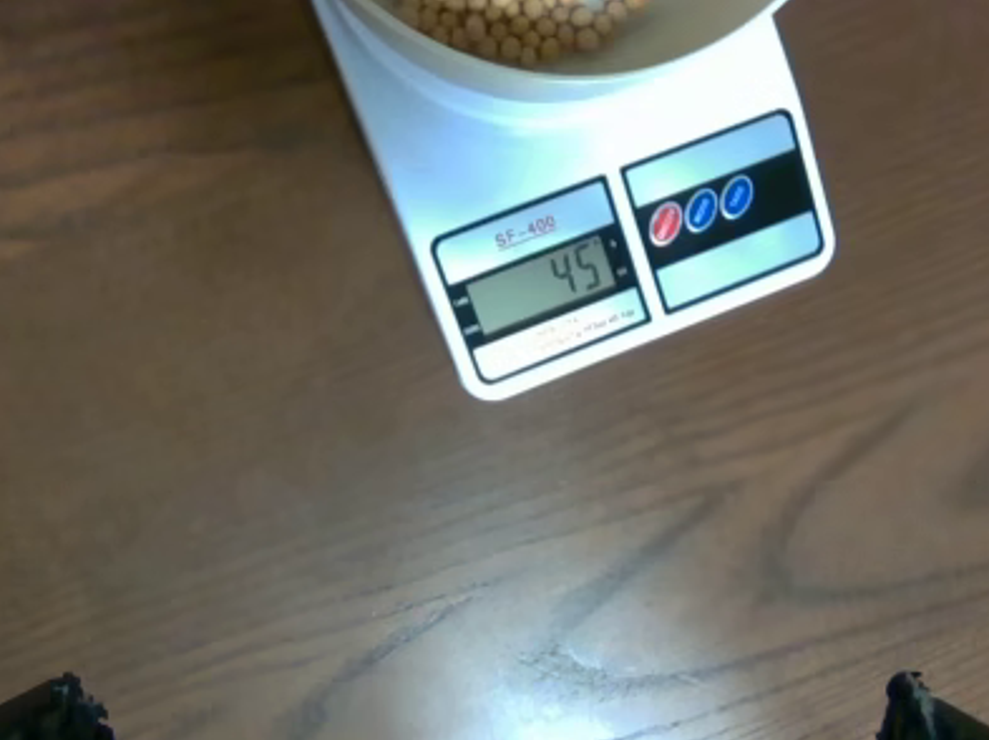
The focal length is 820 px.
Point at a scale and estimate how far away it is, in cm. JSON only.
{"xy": [612, 212], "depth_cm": 29.1}
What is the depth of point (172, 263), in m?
0.293
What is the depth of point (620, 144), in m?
0.288
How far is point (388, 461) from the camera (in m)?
0.308
